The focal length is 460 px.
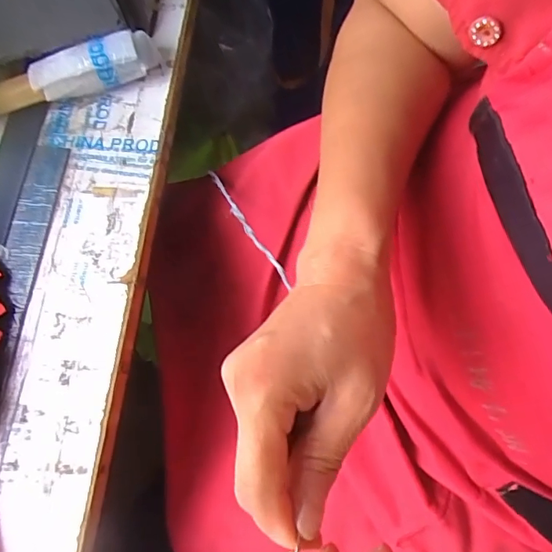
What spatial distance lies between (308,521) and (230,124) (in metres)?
0.852

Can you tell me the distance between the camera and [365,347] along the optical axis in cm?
19.5

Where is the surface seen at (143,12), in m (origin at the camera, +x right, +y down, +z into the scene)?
(-0.138, -0.275, 0.476)

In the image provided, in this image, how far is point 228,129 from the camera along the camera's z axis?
927mm

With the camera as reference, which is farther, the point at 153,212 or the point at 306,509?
the point at 153,212

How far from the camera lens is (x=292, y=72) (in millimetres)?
931

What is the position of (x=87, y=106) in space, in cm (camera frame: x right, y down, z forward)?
(-18.7, -16.9, 45.3)

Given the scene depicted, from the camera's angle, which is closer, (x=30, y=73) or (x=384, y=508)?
(x=384, y=508)

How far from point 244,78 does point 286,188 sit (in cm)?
47.7

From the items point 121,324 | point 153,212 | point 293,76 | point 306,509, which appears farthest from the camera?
point 293,76

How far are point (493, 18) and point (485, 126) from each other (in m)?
0.056

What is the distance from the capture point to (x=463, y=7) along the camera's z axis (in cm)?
18.8

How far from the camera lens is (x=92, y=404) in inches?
14.51

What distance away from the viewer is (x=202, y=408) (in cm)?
48.3

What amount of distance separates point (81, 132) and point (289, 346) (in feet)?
1.194

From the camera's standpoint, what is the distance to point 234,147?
96.0 cm

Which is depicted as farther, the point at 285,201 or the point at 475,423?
the point at 285,201

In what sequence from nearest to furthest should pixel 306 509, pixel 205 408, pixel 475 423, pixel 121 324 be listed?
pixel 306 509 → pixel 475 423 → pixel 121 324 → pixel 205 408

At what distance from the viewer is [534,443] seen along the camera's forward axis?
26.3 centimetres

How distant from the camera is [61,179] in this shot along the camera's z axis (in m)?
0.431

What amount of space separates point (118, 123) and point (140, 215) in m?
0.102

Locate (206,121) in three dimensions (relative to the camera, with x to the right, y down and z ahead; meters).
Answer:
(-0.134, -0.297, 0.880)

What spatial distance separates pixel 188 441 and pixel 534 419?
32.7 centimetres
